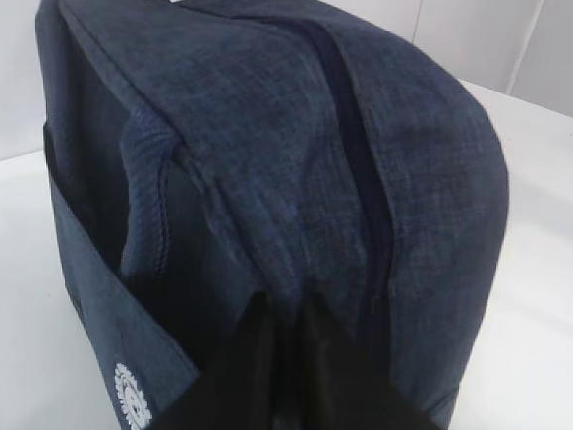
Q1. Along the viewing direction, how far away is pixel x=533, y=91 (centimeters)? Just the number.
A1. 93.0

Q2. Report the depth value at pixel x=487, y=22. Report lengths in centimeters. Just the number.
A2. 81.6

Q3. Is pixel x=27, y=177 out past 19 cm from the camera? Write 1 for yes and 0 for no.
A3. 1

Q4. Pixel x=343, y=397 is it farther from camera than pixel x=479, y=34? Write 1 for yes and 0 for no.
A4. 0

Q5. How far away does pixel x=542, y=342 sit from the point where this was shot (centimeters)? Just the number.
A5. 30.6

